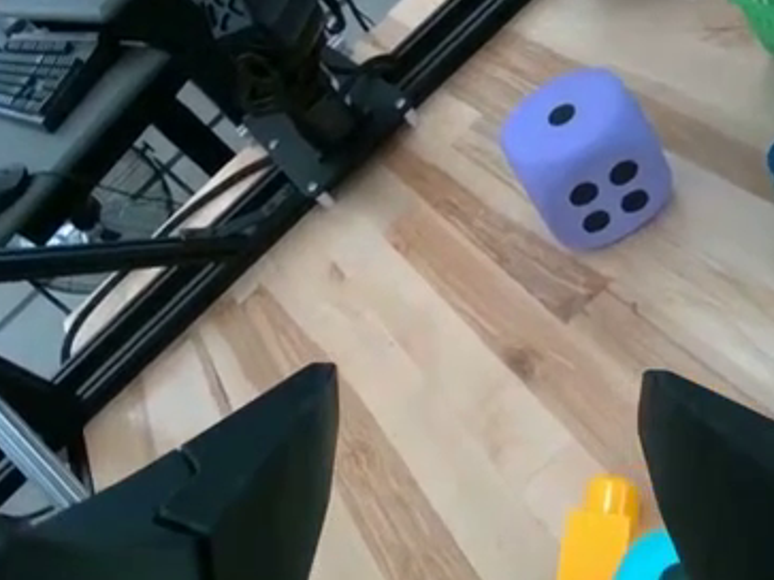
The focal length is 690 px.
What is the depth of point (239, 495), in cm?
6.6
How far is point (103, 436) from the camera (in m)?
0.61
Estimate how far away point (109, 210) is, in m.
2.35
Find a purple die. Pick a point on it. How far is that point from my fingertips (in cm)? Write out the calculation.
Where the fingertips would meet: pixel (491, 394), depth ≈ 10.9 cm
Purple die: pixel (578, 135), depth ≈ 39.0 cm
Ahead = object depth − fingertip depth = 39.0 − 10.9 = 28.1 cm
Right of the fingertips ≈ 7.7 cm
Down from the fingertips ≈ -9.8 cm
Straight-line distance = √(ahead² + right² + down²) = √(28.1² + 7.7² + (-9.8)²) = 30.7 cm
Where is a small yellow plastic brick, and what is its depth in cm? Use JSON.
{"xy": [602, 525], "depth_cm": 31.6}
